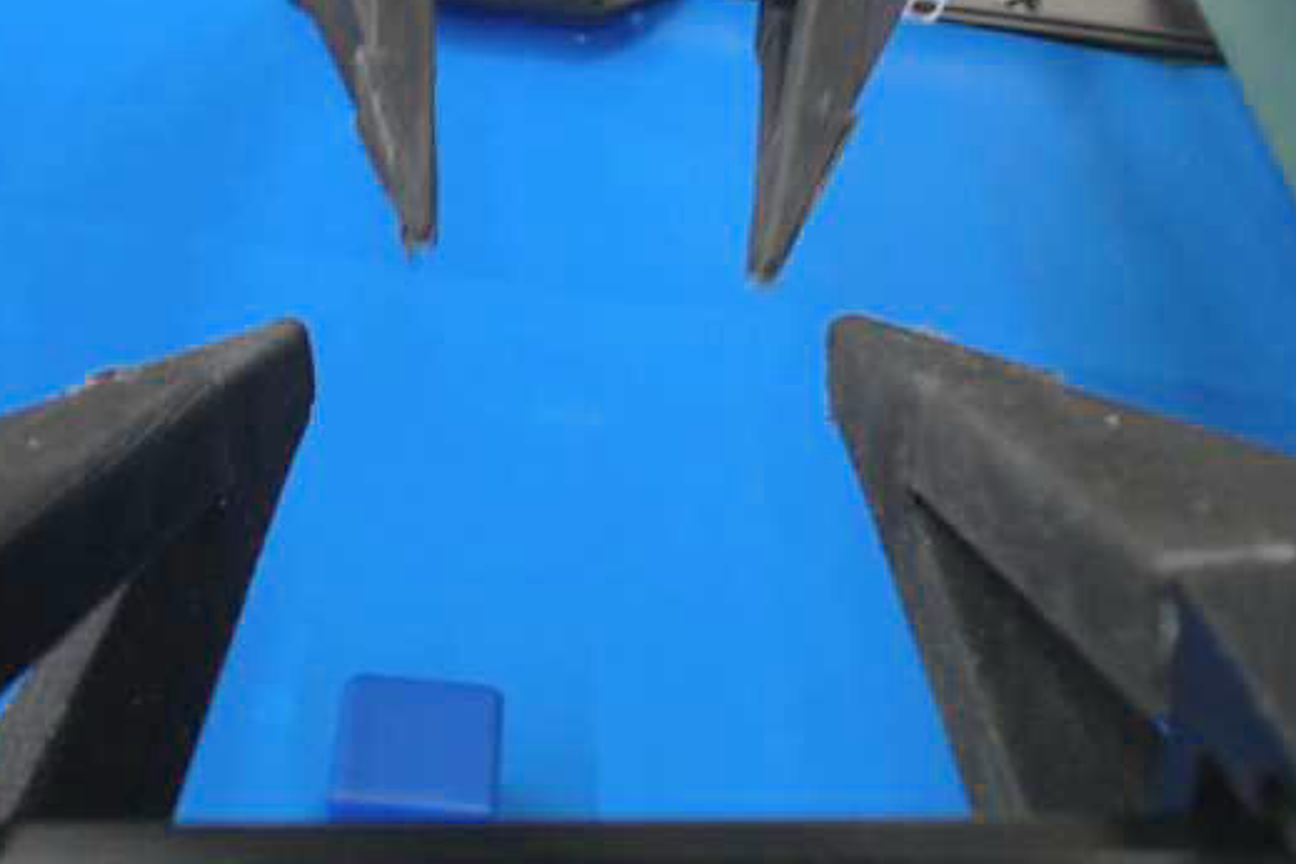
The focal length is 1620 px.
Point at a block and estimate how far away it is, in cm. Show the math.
Position in the image: (418, 740)
Opposite edges: (337, 746), (499, 758)
Span in the image = √((499 − 337)² + (758 − 746)²) = 162 px
Physical span ≈ 3.8 cm
Depth = focal length × physical span / span in the image = 1620 × 3.8 / 162 = 38.0 cm
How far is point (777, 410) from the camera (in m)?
0.57
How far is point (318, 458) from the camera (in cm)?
52.0
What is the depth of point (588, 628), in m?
0.49
